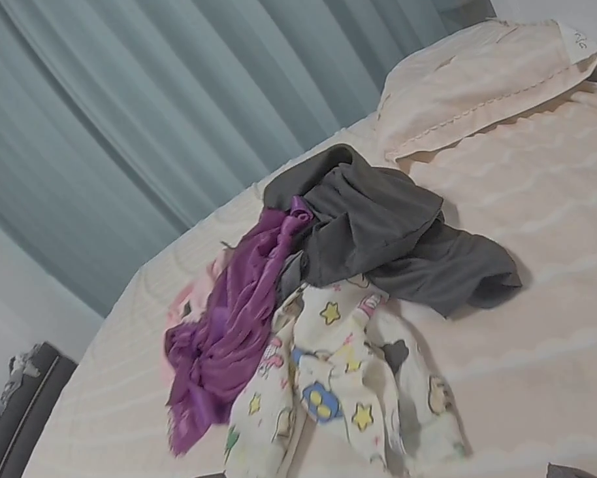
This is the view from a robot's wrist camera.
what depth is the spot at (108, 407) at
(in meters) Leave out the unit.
0.720
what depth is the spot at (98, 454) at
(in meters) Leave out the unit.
0.580
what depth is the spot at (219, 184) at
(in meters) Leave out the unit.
1.796
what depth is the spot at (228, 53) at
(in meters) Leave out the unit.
1.415
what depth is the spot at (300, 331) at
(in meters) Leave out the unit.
0.337
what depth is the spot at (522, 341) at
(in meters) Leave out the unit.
0.220
